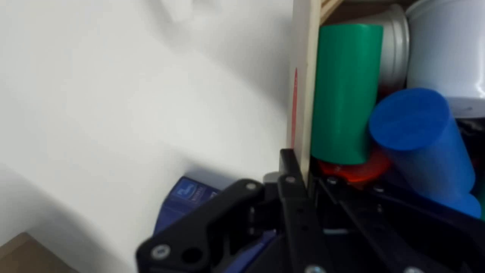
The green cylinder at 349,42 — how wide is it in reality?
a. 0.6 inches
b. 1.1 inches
b
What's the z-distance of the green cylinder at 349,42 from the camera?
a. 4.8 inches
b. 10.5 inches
a
